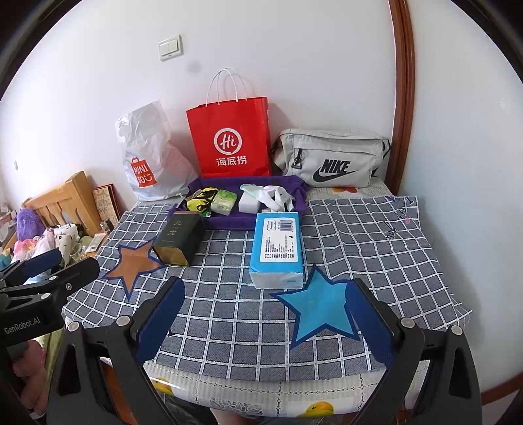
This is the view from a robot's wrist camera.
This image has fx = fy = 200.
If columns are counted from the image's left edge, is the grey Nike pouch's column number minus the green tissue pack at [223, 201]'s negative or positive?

positive

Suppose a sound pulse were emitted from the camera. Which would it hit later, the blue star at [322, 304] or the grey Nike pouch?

the grey Nike pouch

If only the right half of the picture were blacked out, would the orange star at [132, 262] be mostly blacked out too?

no

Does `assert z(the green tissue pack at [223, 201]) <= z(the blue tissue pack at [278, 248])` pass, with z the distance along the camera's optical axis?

no

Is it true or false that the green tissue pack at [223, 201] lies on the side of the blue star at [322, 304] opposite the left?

false

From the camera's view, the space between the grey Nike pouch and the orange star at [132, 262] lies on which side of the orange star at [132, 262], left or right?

right

